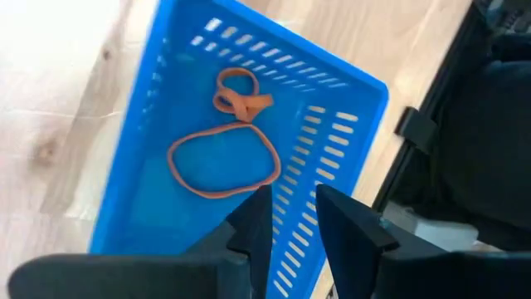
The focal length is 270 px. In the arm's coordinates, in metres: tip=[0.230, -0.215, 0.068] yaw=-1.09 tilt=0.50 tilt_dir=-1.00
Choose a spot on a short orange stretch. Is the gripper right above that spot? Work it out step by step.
Short orange stretch: at (246, 106)
Where the gripper would land: (232, 154)
Error right in the image ≈ 0.006 m
Error up in the image ≈ 0.029 m
Image right, in the arm's axes = (cos(yaw), sin(yaw)) = (cos(-1.09), sin(-1.09)) = (0.462, -0.887)
Image up, in the arm's axes = (-sin(yaw), cos(yaw)) = (0.887, 0.462)
Move = error right · image right + error up · image up = 0.006 · (0.462, -0.887) + 0.029 · (0.887, 0.462) = (0.028, 0.008) m
Goal = tip + move = (0.230, -0.215) + (0.028, 0.008) = (0.258, -0.207) m
Distance to move = √(0.028² + 0.008²) = 0.029 m
Lined up (within 0.02 m)? 0.029 ≥ 0.02, so no
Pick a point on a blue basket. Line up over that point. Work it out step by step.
Blue basket: at (211, 36)
Where the gripper would land: (232, 154)
Error right in the image ≈ -0.016 m
Error up in the image ≈ 0.064 m
Image right, in the arm's axes = (cos(yaw), sin(yaw)) = (cos(-1.09), sin(-1.09)) = (0.462, -0.887)
Image up, in the arm's axes = (-sin(yaw), cos(yaw)) = (0.887, 0.462)
Move = error right · image right + error up · image up = -0.016 · (0.462, -0.887) + 0.064 · (0.887, 0.462) = (0.049, 0.044) m
Goal = tip + move = (0.230, -0.215) + (0.049, 0.044) = (0.279, -0.171) m
Distance to move = √(0.049² + 0.044²) = 0.066 m
Lined up before the move (within 0.02 m)? 0.066 ≥ 0.02, so no
